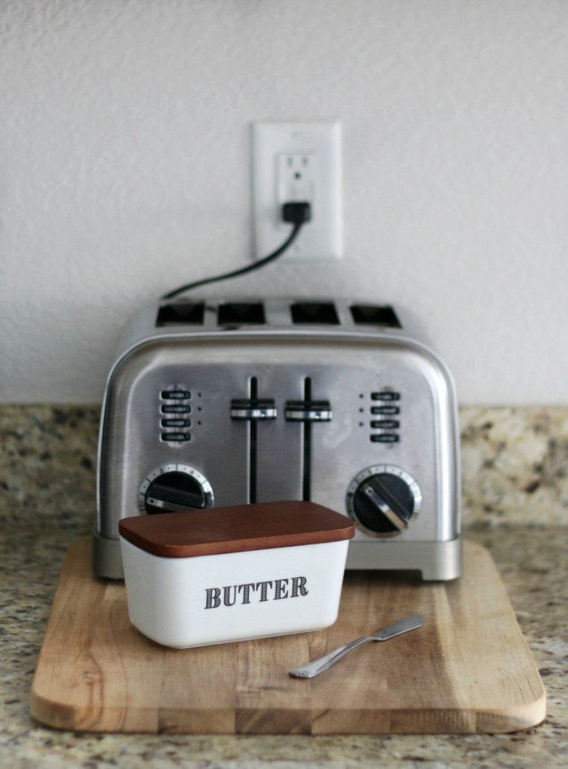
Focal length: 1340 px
From where the picture was taken, the toaster at (285, 423) is about 1013 mm away.
From one end to the other, the white ceramic butter dish at (234, 571) is roughly 149 mm.
From the viewpoint of this photo, the white ceramic butter dish at (234, 571) is 892 mm away.
From the look of it, the white outlet cover plate at (317, 187) is 1198 mm from the camera.
The longest side of the wooden lid at (235, 529) is approximately 157 mm.
The white outlet cover plate at (317, 187) has a width of 77 mm.
Looking at the wooden lid at (235, 529) and the black power cord at (290, 216), the camera sits closer to the wooden lid.
A straight line from the wooden lid at (235, 529) to the white ceramic butter dish at (234, 571) would be 30 mm long.
